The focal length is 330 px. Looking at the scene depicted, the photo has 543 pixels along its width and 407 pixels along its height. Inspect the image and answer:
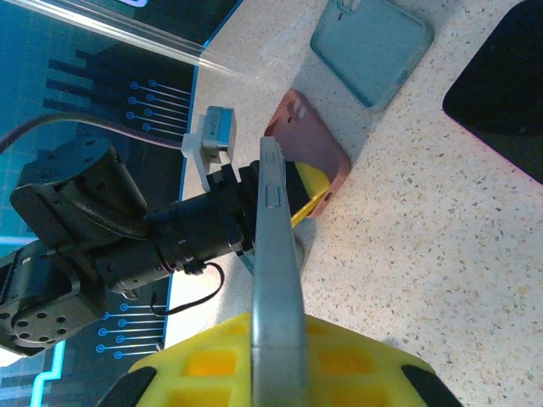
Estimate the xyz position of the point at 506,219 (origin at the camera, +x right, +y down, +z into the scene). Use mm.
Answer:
(131, 7, 185)

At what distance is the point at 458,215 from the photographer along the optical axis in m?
0.21

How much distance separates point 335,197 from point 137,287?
7.52 inches

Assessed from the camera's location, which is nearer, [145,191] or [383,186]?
[383,186]

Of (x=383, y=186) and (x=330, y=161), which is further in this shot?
(x=330, y=161)

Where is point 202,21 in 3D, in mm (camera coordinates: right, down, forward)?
(-155, -409, 727)

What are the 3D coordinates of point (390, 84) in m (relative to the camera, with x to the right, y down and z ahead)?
(0.095, -0.099, 0.267)

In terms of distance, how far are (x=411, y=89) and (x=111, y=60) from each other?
743 mm

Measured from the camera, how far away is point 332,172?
311 mm

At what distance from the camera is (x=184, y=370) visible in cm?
6.2

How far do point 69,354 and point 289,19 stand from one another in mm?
781

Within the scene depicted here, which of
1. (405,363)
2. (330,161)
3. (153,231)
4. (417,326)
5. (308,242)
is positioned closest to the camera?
(405,363)

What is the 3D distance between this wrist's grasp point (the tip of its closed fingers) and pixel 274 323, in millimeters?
40

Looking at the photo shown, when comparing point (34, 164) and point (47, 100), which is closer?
point (34, 164)

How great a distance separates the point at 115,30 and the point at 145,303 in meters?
0.63

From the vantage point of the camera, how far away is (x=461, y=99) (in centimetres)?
20.5

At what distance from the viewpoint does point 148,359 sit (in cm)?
6.6

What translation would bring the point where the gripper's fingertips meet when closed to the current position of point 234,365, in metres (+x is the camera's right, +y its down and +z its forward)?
(-0.010, -0.001, -0.023)

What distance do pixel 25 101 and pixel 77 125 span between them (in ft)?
0.33

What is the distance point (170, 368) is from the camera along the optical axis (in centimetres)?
6.3

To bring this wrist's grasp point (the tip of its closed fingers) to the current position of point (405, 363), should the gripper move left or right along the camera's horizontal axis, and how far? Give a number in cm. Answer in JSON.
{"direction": "right", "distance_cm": 2.4}

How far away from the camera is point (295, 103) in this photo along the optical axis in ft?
1.25

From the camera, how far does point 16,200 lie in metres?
0.21

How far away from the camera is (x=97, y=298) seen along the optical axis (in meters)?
0.26

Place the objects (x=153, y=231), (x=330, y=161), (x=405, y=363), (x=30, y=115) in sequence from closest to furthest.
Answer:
(x=405, y=363), (x=153, y=231), (x=330, y=161), (x=30, y=115)

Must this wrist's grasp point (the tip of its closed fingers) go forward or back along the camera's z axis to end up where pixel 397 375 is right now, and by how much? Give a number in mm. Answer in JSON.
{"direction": "back", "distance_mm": 33}

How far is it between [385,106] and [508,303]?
0.17 m
